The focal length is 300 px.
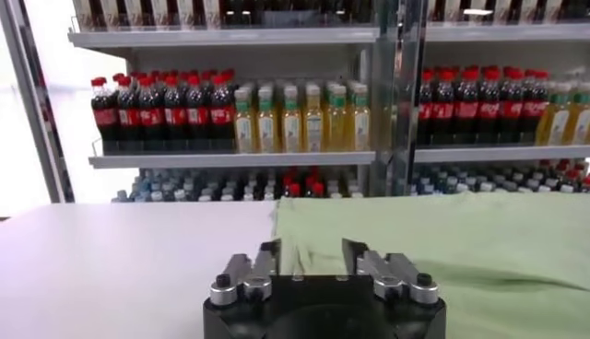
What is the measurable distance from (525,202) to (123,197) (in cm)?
110.5

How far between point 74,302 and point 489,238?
0.403 metres

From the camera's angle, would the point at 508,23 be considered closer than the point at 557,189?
Yes

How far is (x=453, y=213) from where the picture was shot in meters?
0.383

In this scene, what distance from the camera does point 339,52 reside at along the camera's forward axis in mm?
1186

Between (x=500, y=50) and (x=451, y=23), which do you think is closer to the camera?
(x=451, y=23)

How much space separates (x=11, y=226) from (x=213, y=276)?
0.935ft

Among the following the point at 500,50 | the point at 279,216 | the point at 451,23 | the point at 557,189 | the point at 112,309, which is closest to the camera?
the point at 112,309

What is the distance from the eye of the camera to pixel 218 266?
0.951 ft

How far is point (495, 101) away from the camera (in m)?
0.923

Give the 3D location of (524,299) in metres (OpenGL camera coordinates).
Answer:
(0.185, -0.105, -0.243)

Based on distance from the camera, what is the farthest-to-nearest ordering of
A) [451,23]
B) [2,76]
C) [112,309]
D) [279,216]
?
[2,76] > [451,23] > [279,216] > [112,309]

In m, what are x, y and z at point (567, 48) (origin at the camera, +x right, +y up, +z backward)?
(1.089, 0.490, -1.204)

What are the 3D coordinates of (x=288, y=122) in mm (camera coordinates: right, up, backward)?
(-25, 147, -923)

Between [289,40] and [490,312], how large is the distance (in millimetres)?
794

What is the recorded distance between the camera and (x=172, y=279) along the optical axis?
271 millimetres

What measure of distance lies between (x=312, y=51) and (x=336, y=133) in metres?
0.420

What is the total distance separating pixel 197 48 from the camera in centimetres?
114.6

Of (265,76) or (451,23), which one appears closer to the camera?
(451,23)

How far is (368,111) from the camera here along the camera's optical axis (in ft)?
3.027

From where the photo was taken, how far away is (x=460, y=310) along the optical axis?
0.236 m

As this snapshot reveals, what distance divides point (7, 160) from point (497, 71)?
2283mm

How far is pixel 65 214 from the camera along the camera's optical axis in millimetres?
393
